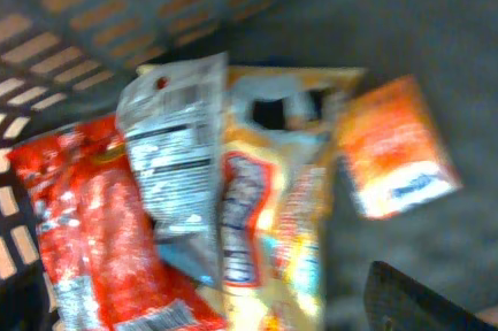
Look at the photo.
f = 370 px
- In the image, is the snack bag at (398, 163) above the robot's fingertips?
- Yes.
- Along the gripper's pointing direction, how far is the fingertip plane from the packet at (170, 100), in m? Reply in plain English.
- The packet at (170, 100): 0.134 m.
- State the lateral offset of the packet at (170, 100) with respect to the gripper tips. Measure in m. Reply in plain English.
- Should be 0.021 m left.
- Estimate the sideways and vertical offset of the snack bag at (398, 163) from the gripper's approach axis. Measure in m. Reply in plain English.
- To center the snack bag at (398, 163) on the tool axis, the gripper moves 0.114 m right and 0.032 m down.
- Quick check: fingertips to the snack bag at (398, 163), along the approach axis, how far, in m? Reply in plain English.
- The snack bag at (398, 163): 0.127 m.
